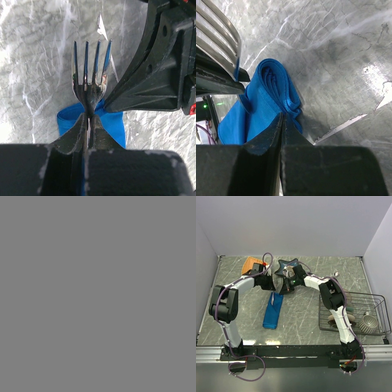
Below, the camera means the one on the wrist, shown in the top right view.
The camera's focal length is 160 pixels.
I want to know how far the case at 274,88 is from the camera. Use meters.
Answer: The case at 274,88 sits about 0.165 meters away.
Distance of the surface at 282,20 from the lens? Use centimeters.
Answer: Its depth is about 15.5 centimeters.
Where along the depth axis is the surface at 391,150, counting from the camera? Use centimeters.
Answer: Roughly 9.4 centimeters from the viewpoint.
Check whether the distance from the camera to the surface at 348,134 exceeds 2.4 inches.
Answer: yes
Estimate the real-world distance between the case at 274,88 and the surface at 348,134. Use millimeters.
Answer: It comes to 85 millimeters.
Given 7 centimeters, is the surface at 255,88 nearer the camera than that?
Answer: no
